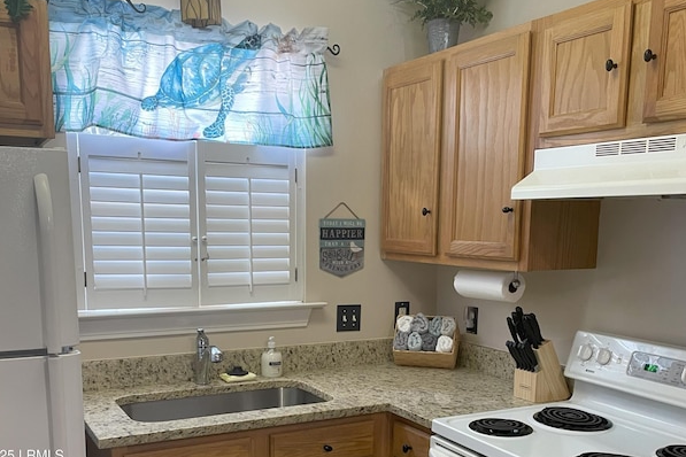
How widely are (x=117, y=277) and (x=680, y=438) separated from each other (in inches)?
77.9

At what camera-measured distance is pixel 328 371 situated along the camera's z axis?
260 cm

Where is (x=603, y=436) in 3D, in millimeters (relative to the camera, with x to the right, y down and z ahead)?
(783, 626, 1789)

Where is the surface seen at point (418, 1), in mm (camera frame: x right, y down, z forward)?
(325, -973, 2565)

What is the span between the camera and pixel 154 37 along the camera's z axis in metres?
2.24

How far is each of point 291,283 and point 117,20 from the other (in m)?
1.24

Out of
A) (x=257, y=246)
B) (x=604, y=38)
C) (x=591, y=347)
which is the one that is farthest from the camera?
(x=257, y=246)

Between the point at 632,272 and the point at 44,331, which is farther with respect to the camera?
the point at 632,272

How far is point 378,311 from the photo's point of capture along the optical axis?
279 centimetres

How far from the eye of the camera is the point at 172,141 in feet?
7.69

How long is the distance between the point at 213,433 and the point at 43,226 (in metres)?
0.84

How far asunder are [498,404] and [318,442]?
64 centimetres

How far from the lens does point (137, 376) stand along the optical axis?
230 centimetres

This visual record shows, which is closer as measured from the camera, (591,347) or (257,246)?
(591,347)

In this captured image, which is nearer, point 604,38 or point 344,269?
point 604,38

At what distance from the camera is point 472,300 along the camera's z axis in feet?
8.89

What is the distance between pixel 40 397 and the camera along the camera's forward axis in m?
1.48

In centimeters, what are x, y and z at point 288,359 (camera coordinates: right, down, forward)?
(-23, 57, 257)

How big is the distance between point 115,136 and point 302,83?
78cm

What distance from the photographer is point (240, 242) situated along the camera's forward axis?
97.9 inches

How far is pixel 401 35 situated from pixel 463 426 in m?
1.79

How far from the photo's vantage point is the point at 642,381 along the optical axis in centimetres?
189

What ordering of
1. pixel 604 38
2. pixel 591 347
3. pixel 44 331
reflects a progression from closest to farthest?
pixel 44 331 < pixel 604 38 < pixel 591 347
